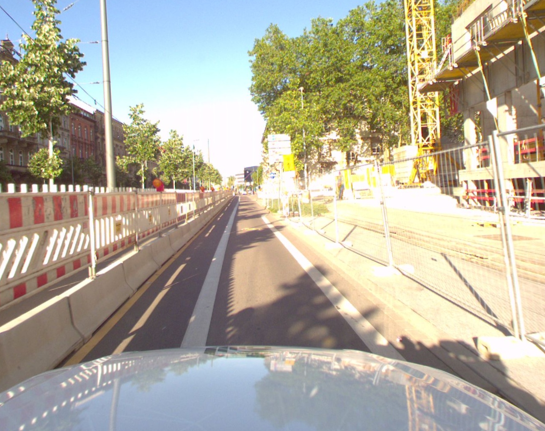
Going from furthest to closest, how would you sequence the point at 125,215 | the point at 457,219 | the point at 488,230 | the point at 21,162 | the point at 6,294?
the point at 21,162 → the point at 457,219 → the point at 488,230 → the point at 125,215 → the point at 6,294

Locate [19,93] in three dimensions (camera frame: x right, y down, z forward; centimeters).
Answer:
(-583, -275, 873)

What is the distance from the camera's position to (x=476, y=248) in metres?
9.02

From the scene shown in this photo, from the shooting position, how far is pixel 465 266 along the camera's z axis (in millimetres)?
7952

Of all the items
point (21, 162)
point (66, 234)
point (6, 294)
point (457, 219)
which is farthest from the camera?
point (21, 162)

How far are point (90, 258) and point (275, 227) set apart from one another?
13.9m

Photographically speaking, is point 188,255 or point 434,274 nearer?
point 434,274

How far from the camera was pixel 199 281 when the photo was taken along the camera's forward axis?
281 inches

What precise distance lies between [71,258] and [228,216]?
2131 centimetres

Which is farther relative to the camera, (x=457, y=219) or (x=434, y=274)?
(x=457, y=219)

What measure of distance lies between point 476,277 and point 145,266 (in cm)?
558

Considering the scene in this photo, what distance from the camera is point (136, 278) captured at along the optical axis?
21.7 ft

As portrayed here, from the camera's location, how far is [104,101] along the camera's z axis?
1466 cm

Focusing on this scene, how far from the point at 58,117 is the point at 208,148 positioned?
54.6 meters

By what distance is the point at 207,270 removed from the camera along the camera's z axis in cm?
815

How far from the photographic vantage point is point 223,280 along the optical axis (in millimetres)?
7251

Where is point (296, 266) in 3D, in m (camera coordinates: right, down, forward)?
(0.45, 1.02, 8.62)

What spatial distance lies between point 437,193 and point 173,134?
24.4 metres

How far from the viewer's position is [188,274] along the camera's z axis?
772 centimetres

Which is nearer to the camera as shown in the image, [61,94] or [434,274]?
[434,274]

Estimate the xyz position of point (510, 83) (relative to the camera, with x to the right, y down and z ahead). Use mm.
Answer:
(11290, -6291, 20627)

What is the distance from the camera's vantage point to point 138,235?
726 cm

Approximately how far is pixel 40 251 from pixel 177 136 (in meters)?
27.3
